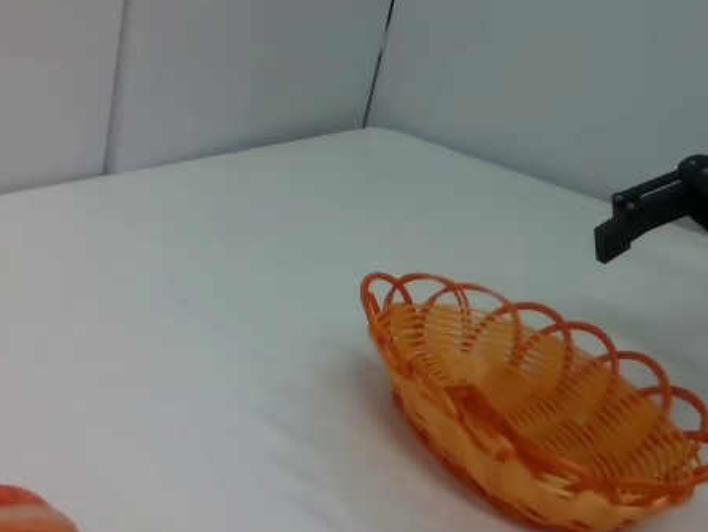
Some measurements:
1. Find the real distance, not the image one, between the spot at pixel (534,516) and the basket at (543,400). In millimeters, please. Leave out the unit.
92
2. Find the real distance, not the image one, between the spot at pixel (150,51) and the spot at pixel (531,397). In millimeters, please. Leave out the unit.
350
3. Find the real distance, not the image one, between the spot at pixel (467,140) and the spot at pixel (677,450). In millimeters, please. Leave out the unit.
571
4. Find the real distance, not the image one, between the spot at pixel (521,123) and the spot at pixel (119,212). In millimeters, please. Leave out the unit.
440
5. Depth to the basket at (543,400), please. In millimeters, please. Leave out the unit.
456
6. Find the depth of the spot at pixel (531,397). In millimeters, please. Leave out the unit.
459
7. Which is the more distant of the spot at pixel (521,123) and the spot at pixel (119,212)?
spot at pixel (521,123)
